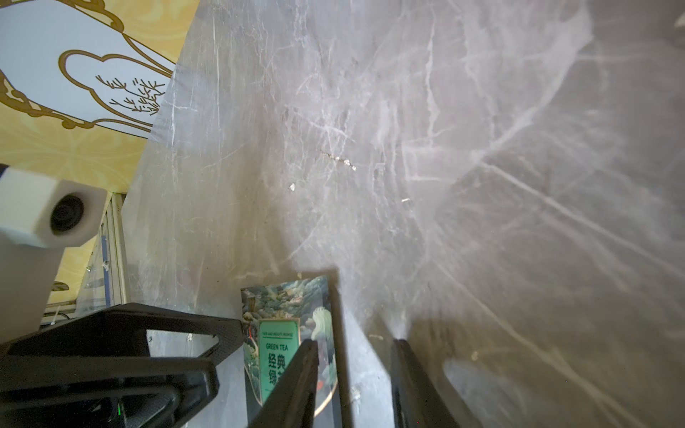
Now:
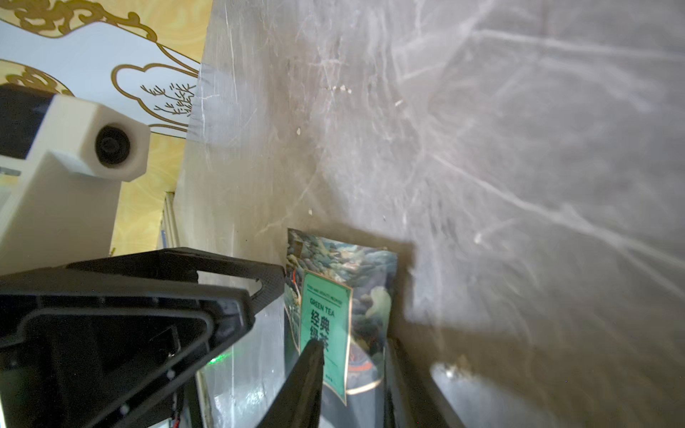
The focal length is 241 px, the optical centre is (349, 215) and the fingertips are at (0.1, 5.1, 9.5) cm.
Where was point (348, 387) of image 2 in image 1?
out of view
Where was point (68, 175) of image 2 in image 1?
[12, 245]
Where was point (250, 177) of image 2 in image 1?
[228, 214]
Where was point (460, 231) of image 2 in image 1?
[458, 343]
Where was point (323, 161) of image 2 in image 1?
[318, 228]
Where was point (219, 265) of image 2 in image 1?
[174, 323]
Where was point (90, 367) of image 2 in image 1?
out of view
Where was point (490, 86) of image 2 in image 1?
[495, 218]
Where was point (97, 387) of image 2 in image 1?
out of view
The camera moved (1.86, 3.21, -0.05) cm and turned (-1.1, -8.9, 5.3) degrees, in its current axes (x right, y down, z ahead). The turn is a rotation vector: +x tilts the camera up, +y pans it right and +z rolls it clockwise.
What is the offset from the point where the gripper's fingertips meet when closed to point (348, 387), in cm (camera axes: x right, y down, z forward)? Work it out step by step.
In image 1: out of view, so can't triangulate
Depth by eye ≈ 10.9 cm
Right of the camera ≈ 0.0 cm
Down from the camera ≈ 7.3 cm
From the fingertips = (right, down, depth) - fingertips = (0.0, 7.3, 10.9) - (0.1, 5.1, 9.5) = (-0.1, 2.2, 1.4) cm
Between the fingers? no
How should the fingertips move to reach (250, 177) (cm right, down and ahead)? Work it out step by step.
In image 1: (228, 214)
Lens distortion: small
With the camera's turn undone = (228, 214) rotated by (1.1, 8.9, -5.3) degrees = (272, 218)
Disparity in y = 218 - 177 = 41 px
Pixels from centre = 218 - 215 = 3 px
Depth = (focal length · move down - pixels from centre · move ahead) / disparity = (241 · 3.21 - 3 · (-0.05)) / 41 = (773.61 - (-0.15)) / 41 = 773.76 / 41 = 18.9 cm
Right of the camera ≈ -7.8 cm
Down from the camera ≈ -2.8 cm
From the fingertips = (right, down, depth) - fingertips = (-7.8, -2.8, 18.9) - (0.1, 5.1, 9.5) = (-7.9, -7.9, 9.4) cm
Between the fingers? no
